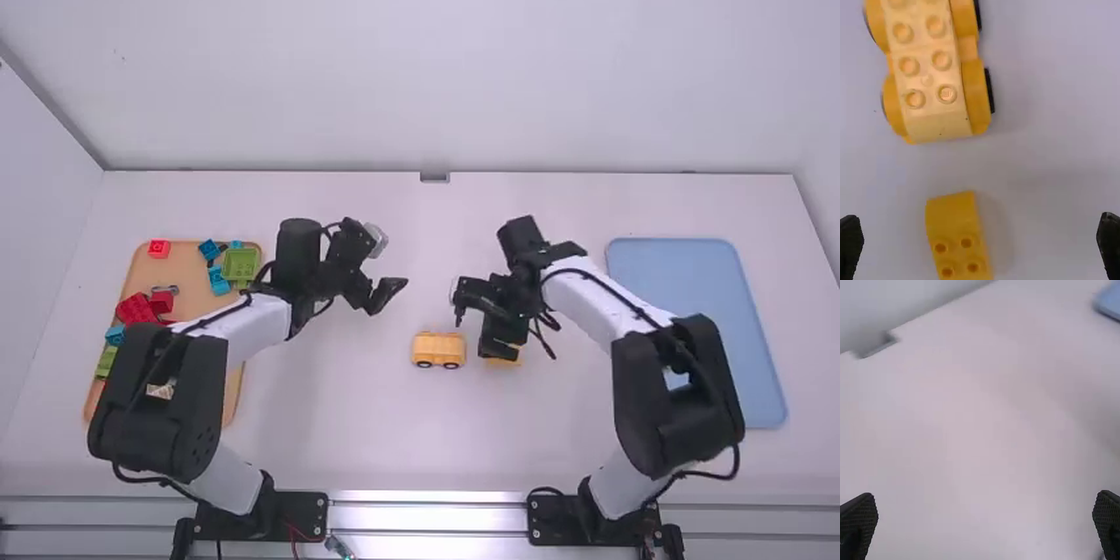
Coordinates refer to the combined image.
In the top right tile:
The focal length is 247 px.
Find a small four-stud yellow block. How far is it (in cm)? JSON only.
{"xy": [959, 236], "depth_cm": 14.8}
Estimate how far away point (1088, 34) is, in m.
0.156
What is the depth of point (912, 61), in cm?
12.3
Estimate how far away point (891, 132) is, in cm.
16.8
